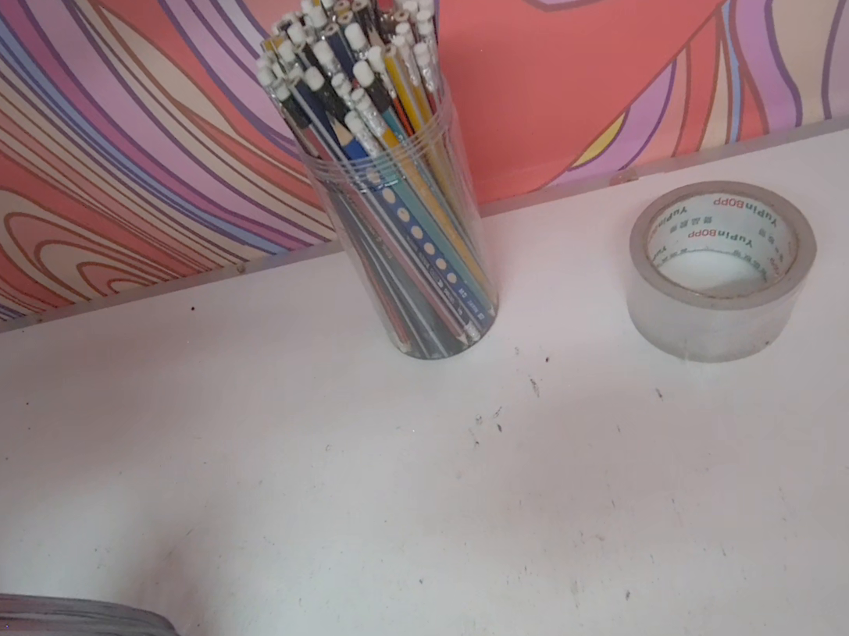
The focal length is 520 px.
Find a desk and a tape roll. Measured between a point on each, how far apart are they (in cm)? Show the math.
Desk: pixel (468, 524), depth ≈ 30.0 cm
Tape roll: pixel (711, 321), depth ≈ 29.3 cm
Difference across the image ≈ 17.4 cm
Depth difference = 30.0 - 29.3 = 0.7 cm
Straight-line distance = sqrt(difference across the image^2 + depth difference^2) = sqrt(17.4^2 + 0.7^2) = 17.4 cm
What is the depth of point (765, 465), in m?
0.280
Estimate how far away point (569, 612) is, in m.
0.265
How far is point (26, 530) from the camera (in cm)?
37.3
